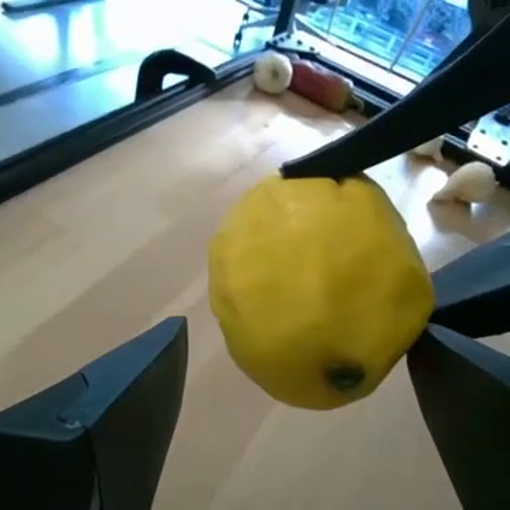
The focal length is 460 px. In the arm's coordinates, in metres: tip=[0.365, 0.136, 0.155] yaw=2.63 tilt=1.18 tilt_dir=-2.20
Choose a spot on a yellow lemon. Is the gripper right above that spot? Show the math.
Yellow lemon: pixel (320, 289)
Going straight down, the gripper lands at: (288, 339)
Offset right in the picture: about -0.002 m
Offset up in the picture: about -0.007 m (measured in the arm's xy plane; from this camera angle, the point appears above the landing spot)
Picture right, in the arm's axes = (cos(yaw), sin(yaw)) = (cos(2.63), sin(2.63)) = (-0.872, 0.490)
Picture up, in the arm's axes = (-sin(yaw), cos(yaw)) = (-0.490, -0.872)
Move = offset right * picture right + offset up * picture up = -0.002 * (-0.872, 0.490) + (-0.007) * (-0.490, -0.872) = (0.005, 0.005) m
Target = tip + move = (0.365, 0.136) + (0.005, 0.005) = (0.370, 0.141) m
Distance to move = sqrt(0.005^2 + 0.005^2) = 0.007 m
Lined up (within 0.02 m)? 0.007 < 0.02, so yes
